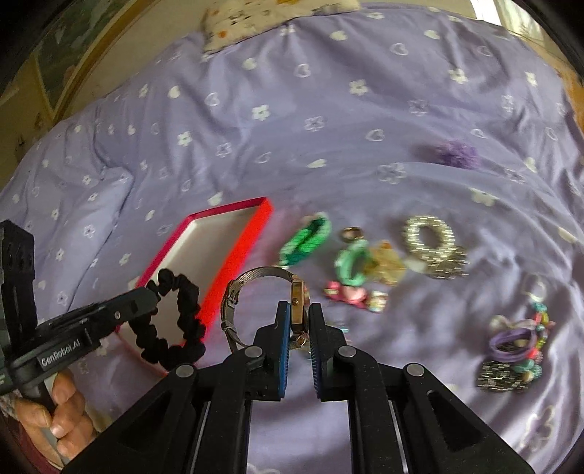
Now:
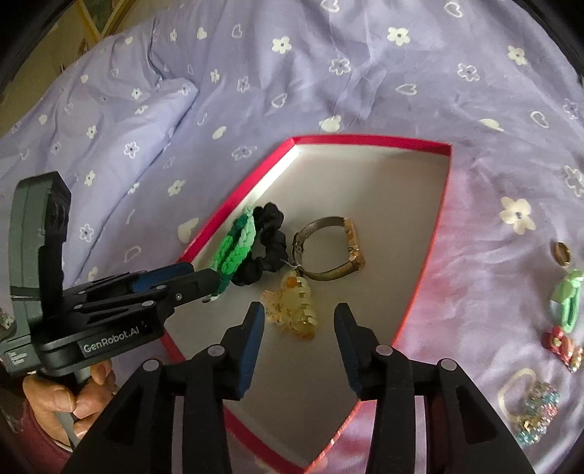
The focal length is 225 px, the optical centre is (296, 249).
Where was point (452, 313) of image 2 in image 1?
[251, 292]
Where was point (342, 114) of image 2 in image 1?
[222, 190]
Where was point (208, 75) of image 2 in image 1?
[139, 165]
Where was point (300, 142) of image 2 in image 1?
[195, 217]
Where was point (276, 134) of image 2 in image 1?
[183, 213]
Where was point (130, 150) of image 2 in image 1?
[88, 231]
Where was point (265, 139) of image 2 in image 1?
[176, 218]
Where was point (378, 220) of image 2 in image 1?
[223, 256]
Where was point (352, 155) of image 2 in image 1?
[220, 220]
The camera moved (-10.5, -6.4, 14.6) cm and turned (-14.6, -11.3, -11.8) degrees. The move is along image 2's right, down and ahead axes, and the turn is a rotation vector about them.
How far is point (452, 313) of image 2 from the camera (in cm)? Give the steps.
Same point in image 1: (251, 292)
Lens distortion: too large to triangulate
Depth by eye ≈ 11.6 cm
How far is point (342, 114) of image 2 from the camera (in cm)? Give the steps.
Same point in image 1: (222, 190)
Lens distortion: too large to triangulate
Depth by eye ≈ 29.8 cm
